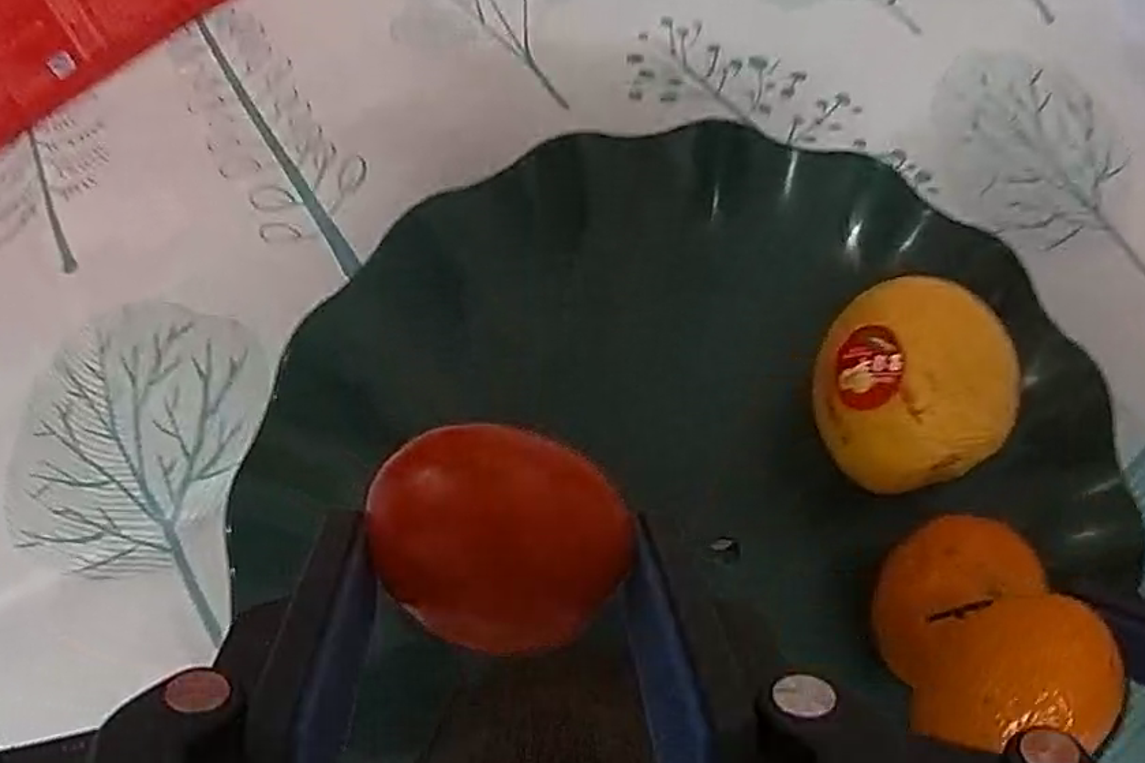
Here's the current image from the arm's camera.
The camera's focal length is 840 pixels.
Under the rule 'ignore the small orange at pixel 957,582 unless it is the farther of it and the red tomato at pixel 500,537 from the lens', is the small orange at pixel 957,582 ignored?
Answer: No
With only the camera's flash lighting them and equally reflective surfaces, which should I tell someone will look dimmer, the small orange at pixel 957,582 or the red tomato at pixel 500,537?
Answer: The small orange
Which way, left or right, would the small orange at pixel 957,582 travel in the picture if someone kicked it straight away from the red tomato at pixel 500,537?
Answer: Right
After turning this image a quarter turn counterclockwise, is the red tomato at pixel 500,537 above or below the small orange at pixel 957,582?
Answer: Below
